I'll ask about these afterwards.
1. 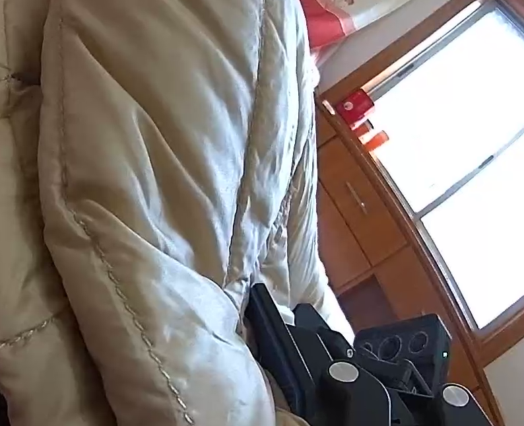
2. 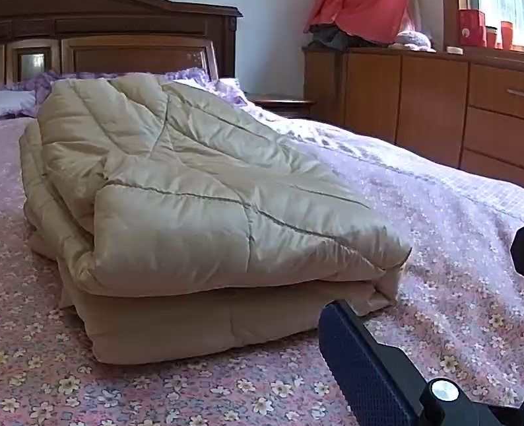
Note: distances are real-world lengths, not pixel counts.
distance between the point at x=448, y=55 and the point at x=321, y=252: 64 inches
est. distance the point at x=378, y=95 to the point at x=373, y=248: 72 inches
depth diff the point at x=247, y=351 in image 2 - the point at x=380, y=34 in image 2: -65 inches
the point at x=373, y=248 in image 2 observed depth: 9 inches
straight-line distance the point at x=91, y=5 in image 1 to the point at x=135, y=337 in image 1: 3 inches
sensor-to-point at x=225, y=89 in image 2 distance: 69 inches
